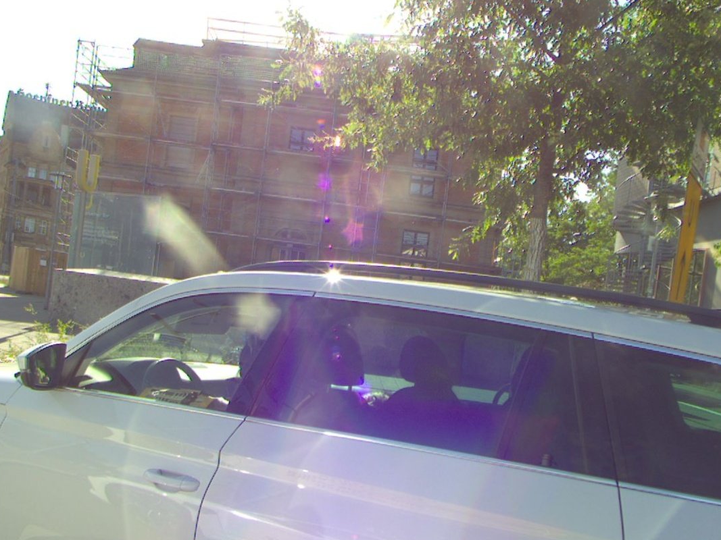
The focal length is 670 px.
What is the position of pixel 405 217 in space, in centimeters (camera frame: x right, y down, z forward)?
(217, -245, 3299)

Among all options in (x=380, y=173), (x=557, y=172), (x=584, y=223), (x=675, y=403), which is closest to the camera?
(x=675, y=403)

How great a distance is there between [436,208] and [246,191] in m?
9.33

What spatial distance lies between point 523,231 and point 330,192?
26704 millimetres

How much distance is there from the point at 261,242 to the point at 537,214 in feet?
92.9

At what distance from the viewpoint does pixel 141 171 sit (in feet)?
109

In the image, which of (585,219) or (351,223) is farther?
(351,223)

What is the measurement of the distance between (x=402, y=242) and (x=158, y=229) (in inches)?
528

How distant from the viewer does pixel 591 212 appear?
18.0ft

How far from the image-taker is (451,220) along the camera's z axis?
3243cm

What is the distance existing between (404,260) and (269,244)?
6628 mm

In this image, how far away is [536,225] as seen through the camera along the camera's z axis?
4878 millimetres

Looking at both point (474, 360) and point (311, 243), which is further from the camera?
point (311, 243)

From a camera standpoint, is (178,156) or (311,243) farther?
(178,156)

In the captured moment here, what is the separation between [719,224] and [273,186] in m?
19.8

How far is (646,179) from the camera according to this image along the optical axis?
5.11 m

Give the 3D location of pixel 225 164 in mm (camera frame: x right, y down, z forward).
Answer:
(-6804, -5082, 33577)

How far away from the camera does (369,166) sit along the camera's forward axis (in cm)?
656

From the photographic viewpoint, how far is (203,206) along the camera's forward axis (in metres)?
33.4

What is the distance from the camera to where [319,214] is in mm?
32679

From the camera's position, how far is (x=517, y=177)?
5.82 metres

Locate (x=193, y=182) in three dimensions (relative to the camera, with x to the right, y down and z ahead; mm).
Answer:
(-8407, -4194, 33468)

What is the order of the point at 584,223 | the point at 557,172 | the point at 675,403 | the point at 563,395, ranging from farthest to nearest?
the point at 584,223
the point at 557,172
the point at 563,395
the point at 675,403
